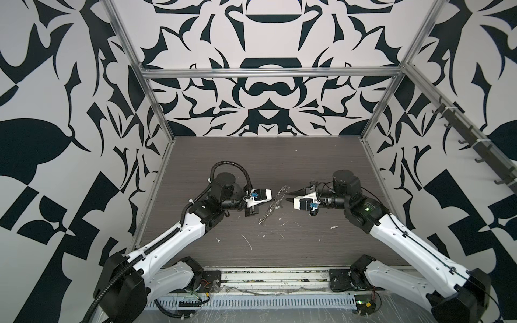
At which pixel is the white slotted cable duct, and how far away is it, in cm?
(254, 302), 71.7 cm
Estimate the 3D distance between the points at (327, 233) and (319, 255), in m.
0.097
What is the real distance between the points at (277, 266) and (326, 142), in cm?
76.8
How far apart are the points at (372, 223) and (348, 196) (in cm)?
8.8
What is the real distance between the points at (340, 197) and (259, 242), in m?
0.425
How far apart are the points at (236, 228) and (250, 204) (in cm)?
31.3
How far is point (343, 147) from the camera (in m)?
1.215
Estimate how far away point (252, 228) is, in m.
0.877
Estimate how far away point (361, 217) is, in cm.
53.2
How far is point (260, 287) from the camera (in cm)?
74.3
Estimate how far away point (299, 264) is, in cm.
79.4
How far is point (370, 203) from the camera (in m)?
0.547
